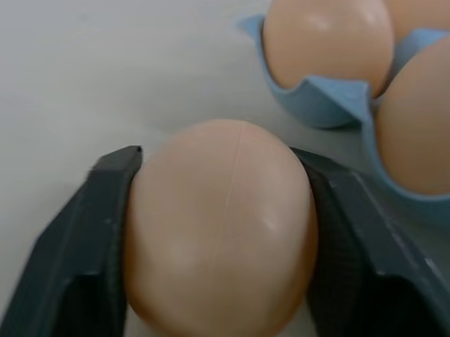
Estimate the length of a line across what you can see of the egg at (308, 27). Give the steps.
Real size ≈ 3.7 cm
Edges: (263, 25), (392, 33)
Size in the image = √((392 - 263)² + (33 - 25)²) = 129 px
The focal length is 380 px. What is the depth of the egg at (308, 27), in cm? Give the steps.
Distance = focal length · real size / size in the image = 380 · 3.7 / 129 = 10.9 cm
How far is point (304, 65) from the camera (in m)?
0.107
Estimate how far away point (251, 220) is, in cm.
6.6
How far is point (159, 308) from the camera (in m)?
0.066
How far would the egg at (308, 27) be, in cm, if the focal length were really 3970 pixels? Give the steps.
Distance = focal length · real size / size in the image = 3970 · 3.7 / 129 = 113.9 cm
